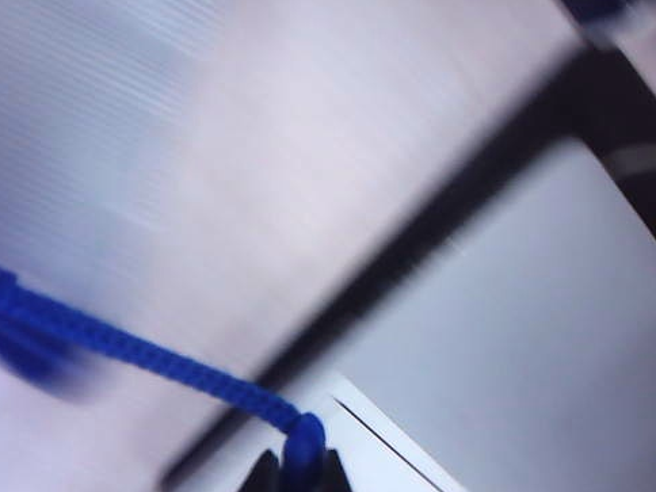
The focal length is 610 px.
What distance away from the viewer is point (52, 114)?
0.221m

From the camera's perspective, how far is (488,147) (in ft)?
0.846

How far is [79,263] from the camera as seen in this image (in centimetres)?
23.9

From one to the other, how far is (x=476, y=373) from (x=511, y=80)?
12.4 centimetres

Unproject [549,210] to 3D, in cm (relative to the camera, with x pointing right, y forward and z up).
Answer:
(8.9, 24.2, 1.4)

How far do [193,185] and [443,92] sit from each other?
0.350 ft

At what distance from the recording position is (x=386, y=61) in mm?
239

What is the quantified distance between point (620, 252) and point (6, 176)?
0.239 metres

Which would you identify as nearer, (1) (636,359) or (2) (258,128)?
(2) (258,128)

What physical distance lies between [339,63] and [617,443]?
0.214 m

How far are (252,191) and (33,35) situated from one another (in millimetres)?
91

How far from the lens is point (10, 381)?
0.247 metres

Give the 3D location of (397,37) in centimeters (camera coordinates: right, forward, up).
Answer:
(2.7, 23.7, 8.2)

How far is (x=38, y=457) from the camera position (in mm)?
258

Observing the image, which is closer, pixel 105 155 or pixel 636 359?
pixel 105 155

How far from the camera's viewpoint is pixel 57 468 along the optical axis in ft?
0.858

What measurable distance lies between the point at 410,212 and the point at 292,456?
0.577ft

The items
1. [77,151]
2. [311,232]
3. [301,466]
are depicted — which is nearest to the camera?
[301,466]

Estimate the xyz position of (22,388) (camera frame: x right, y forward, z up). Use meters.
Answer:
(-0.118, 0.248, -0.055)

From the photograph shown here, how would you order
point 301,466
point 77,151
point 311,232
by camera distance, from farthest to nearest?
point 311,232
point 77,151
point 301,466

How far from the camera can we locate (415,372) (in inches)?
9.92

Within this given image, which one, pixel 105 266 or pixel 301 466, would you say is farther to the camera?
pixel 105 266

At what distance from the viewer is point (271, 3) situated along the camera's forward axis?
0.225m
